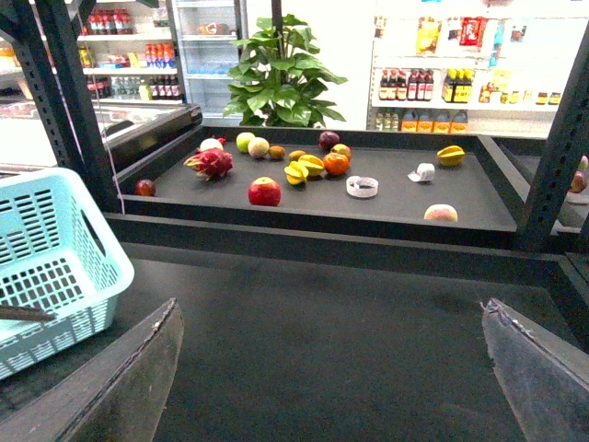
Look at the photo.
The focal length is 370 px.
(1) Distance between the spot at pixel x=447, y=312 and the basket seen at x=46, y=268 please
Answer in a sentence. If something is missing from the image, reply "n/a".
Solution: My estimate is 792 mm.
